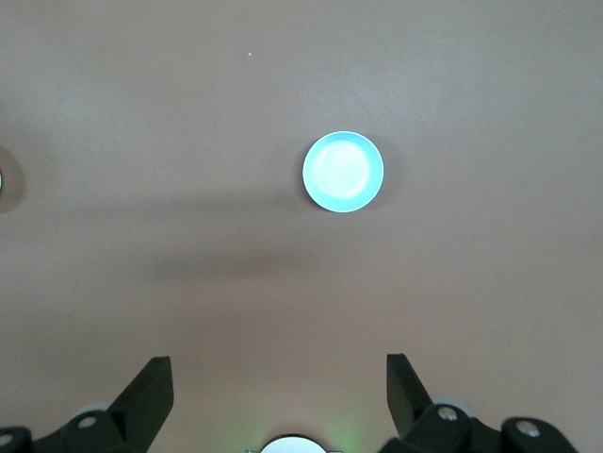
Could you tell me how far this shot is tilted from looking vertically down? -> Around 14°
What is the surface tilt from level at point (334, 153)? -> Around 5°
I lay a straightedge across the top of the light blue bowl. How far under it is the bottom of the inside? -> Around 1.8 centimeters
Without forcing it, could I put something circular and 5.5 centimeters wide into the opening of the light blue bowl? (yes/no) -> Yes
